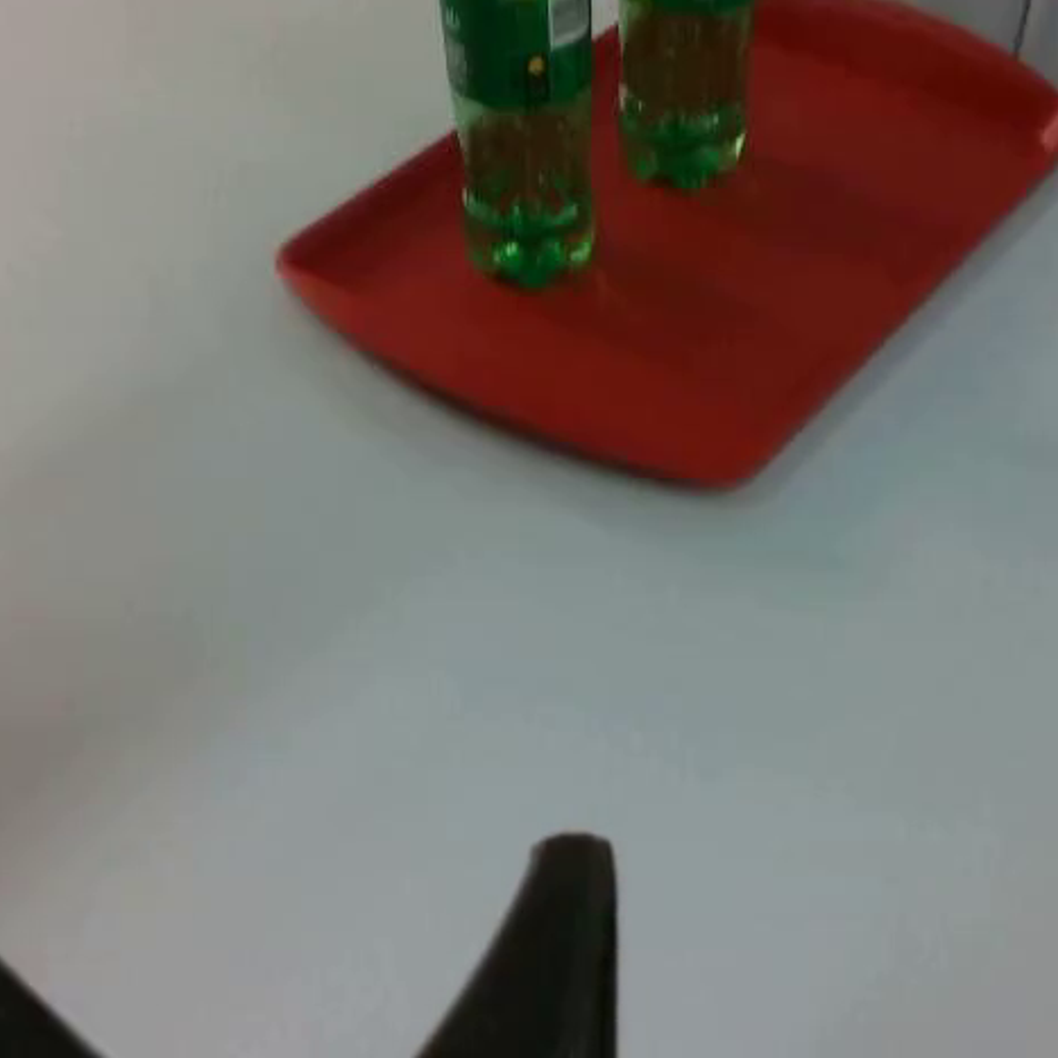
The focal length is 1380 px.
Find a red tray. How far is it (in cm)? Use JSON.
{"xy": [730, 304], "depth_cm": 63.0}
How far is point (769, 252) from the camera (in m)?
0.656
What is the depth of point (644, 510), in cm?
54.4
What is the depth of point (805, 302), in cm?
62.9
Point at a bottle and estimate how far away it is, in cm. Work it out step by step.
Position in the image: (517, 26)
Endpoints: (459, 129), (590, 127)
Size in pixels = √((590 − 459)² + (129 − 127)²) = 131 px
Physical size ≈ 5.6 cm
Distance from the camera = focal length × physical size / size in pixels = 1380 × 5.6 / 131 = 59.0 cm
